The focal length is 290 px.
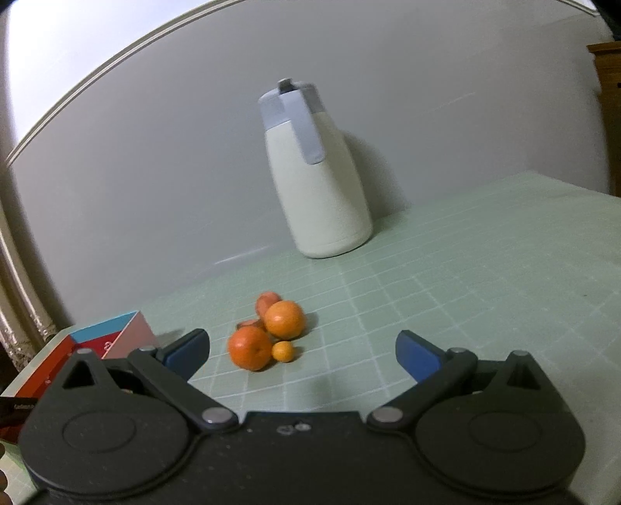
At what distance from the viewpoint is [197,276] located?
1.901ft

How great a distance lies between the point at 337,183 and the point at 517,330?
29.6cm

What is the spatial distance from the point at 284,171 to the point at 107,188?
1.382ft

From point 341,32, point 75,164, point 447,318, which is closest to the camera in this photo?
point 447,318

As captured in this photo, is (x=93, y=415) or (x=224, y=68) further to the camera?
(x=224, y=68)

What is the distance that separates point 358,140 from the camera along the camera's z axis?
491 millimetres

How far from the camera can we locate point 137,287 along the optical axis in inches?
23.36

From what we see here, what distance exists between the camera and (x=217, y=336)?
32.7cm

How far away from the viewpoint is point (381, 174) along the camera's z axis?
1.678 feet

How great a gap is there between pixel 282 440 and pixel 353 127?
0.527m

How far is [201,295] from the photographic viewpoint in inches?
18.52

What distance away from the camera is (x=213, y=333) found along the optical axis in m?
0.335

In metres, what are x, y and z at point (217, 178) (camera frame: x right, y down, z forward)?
(-0.161, -0.161, 0.515)

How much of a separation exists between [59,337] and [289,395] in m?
0.694

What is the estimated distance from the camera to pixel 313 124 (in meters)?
0.325

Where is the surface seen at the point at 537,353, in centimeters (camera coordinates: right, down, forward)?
(16.0, 6.1, 14.2)

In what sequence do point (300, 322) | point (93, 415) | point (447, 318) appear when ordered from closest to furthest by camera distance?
1. point (93, 415)
2. point (447, 318)
3. point (300, 322)

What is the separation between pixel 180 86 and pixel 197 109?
0.068 metres

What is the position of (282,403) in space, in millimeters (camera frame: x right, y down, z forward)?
(-15, 105, 199)

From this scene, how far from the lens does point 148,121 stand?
472 millimetres

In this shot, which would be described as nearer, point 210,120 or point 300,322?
point 300,322

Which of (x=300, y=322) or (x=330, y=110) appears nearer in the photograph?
(x=300, y=322)

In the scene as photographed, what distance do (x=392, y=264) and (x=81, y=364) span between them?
1.088 ft
